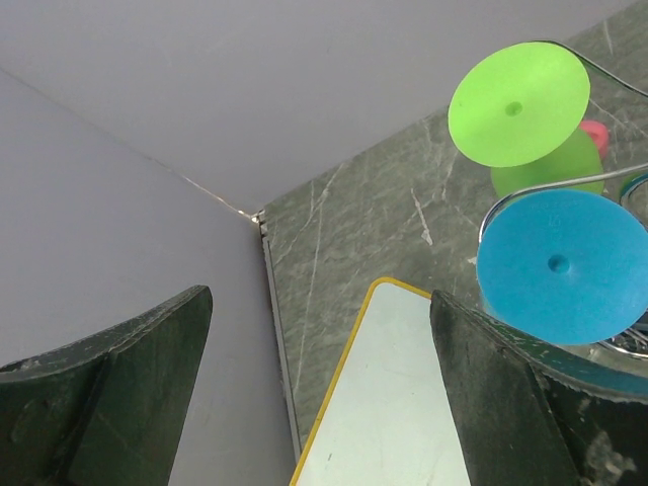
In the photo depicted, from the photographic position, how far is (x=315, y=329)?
0.630m

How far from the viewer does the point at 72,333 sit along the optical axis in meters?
0.392

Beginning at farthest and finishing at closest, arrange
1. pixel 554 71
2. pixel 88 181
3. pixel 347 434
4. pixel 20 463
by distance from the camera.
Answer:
1. pixel 88 181
2. pixel 347 434
3. pixel 554 71
4. pixel 20 463

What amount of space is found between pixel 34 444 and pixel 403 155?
0.656 meters

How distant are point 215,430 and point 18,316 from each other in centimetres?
26.1

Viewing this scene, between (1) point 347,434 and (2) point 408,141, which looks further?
(2) point 408,141

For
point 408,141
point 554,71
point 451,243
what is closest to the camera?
point 554,71

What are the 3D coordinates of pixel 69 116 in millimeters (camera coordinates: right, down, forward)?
(-327, -166, 505)

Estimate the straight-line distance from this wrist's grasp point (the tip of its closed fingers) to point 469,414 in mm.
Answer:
63

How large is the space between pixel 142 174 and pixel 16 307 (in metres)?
0.276

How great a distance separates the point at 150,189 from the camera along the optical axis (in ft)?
1.910

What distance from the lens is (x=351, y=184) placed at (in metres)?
0.698

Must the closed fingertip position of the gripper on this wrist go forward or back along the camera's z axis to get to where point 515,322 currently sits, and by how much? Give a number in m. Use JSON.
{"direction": "forward", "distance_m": 0.040}

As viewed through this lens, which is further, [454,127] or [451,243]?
[451,243]

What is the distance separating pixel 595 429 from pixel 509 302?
0.474 ft

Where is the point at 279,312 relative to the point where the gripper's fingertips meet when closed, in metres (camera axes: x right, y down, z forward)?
(-0.075, 0.095, 0.528)

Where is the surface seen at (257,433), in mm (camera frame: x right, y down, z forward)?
(-93, 267, 560)

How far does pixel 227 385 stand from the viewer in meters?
0.549

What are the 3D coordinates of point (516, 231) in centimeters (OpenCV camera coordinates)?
(9.7, -0.7, 19.8)

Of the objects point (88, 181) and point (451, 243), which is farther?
point (451, 243)

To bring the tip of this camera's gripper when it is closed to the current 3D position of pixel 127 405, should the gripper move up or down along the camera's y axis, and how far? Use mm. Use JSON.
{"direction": "down", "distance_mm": 17}

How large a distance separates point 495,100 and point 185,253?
1.574 feet

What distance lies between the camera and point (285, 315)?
26.36 inches

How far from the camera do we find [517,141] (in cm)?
22.5

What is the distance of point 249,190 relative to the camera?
74.3cm

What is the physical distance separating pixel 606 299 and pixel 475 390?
11.5 cm

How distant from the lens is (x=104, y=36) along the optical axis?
1.490 feet
